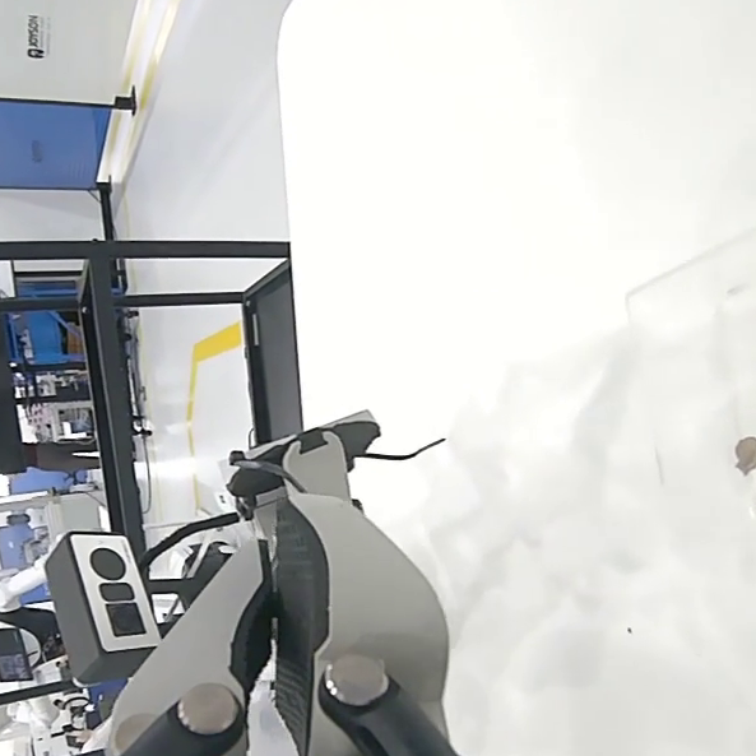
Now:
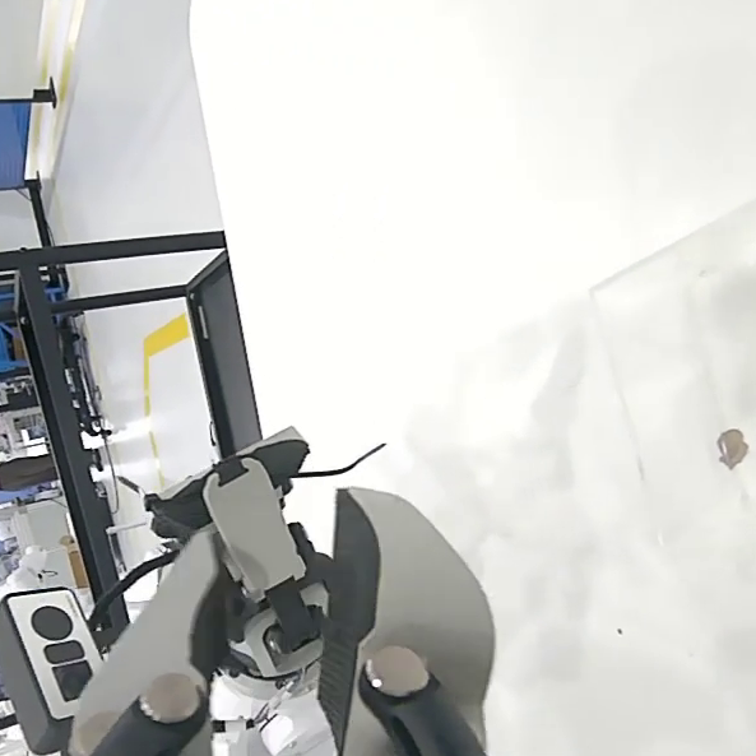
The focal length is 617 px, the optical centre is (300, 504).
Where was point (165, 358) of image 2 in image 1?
[212, 365]
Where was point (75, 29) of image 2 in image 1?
[162, 42]
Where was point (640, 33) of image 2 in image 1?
[692, 74]
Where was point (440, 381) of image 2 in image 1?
[479, 386]
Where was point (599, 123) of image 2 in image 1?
[649, 152]
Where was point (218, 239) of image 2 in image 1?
[282, 248]
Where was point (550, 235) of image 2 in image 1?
[595, 252]
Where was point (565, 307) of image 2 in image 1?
[603, 320]
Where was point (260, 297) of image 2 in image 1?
[318, 298]
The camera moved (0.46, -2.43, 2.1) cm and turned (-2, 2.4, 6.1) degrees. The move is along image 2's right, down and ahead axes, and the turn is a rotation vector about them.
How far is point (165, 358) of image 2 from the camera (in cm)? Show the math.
Same point in image 1: (212, 365)
Lens distortion: small
With the camera's turn undone = (212, 365) rotated by (2, -2.4, -6.1) degrees = (169, 353)
Shift in y = 353 - 358 = -5 px, too small to triangulate
Depth ≈ 272.1 cm
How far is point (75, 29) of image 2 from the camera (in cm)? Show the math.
Same point in image 1: (162, 42)
Lens distortion: too large to triangulate
Depth ≈ 274.3 cm
